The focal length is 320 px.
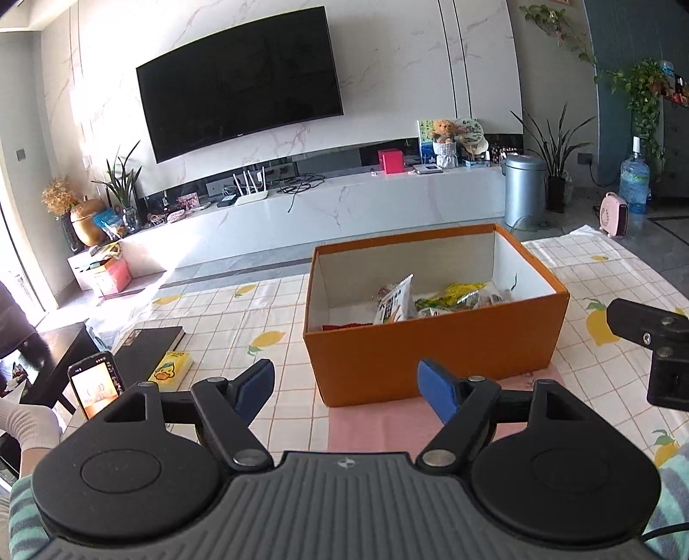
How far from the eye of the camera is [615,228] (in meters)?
1.287

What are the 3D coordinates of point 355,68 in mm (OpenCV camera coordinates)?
(54, -1232, 1501)

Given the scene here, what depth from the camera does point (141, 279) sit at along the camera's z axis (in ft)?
6.056

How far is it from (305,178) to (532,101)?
5.192 ft

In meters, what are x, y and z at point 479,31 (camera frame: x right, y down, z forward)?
(0.802, -1.531, 1.336)

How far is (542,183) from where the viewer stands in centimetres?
141.3

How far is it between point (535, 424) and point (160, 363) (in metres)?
0.510

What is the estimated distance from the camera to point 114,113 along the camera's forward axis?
1.480 m

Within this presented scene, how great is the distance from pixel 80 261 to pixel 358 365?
2305 millimetres

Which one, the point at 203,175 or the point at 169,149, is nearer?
the point at 169,149

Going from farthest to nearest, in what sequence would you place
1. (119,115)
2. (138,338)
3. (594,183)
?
1. (594,183)
2. (119,115)
3. (138,338)

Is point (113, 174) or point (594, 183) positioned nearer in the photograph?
point (113, 174)

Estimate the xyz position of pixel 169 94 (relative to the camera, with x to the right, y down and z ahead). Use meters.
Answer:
(-1.030, -1.126, 1.414)

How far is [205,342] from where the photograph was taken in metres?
0.499

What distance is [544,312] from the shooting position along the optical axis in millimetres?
293

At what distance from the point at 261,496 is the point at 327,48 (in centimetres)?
184.8

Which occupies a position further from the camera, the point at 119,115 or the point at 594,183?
the point at 594,183

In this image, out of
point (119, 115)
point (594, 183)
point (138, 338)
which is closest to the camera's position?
point (138, 338)

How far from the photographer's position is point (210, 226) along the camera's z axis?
68.05 inches

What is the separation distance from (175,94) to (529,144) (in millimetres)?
2226

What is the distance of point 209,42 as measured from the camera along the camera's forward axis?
1.275 meters

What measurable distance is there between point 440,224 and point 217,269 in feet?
4.251

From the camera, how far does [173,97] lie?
4.694ft
